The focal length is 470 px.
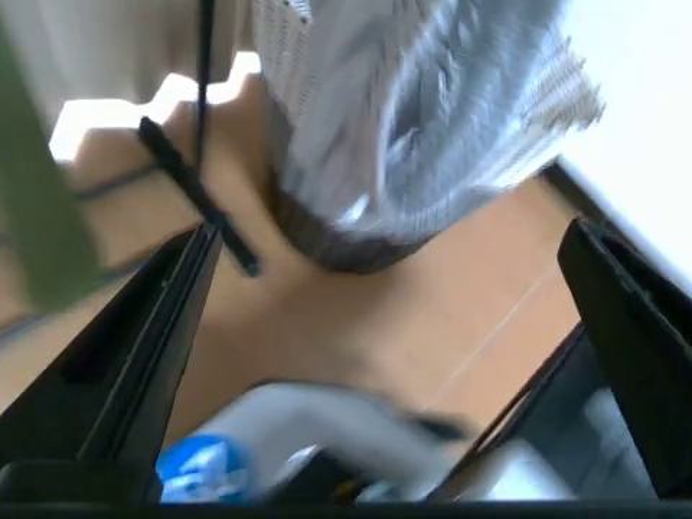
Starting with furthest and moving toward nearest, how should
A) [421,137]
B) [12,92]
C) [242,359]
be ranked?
[242,359] → [421,137] → [12,92]

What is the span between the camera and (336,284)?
92.3 centimetres

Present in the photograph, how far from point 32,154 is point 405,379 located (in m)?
0.736

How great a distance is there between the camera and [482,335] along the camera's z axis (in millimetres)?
994

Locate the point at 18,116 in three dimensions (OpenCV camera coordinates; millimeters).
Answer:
(-183, -80, 262)

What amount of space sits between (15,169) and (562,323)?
1079 mm

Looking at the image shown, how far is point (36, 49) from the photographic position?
663 mm

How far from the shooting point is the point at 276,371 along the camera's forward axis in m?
0.818

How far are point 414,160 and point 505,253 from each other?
2.039 ft

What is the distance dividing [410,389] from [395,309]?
16.0 cm

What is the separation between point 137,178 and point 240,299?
0.295 metres

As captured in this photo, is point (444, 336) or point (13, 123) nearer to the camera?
point (13, 123)

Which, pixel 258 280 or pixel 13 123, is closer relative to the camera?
pixel 13 123

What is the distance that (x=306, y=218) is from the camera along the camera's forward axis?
79.4 cm

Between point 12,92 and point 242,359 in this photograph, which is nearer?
point 12,92

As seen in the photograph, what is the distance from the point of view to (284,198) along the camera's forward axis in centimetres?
80.3

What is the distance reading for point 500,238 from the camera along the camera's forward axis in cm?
113.5

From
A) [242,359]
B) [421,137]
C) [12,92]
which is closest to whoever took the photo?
[12,92]

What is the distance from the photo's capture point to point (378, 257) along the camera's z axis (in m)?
0.855

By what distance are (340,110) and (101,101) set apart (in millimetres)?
503

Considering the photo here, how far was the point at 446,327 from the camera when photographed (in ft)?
3.188

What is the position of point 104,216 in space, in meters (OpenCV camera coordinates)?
(-0.420, -0.074, 0.817)

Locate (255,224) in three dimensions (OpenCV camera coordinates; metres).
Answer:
(-0.173, -0.068, 0.900)
